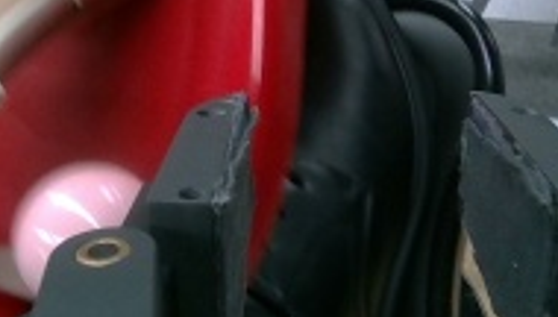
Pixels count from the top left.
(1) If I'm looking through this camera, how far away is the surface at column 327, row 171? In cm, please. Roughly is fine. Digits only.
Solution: 29
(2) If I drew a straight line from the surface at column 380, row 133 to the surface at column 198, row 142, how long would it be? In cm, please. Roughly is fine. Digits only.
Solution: 23
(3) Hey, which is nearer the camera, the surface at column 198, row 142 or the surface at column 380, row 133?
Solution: surface at column 198, row 142
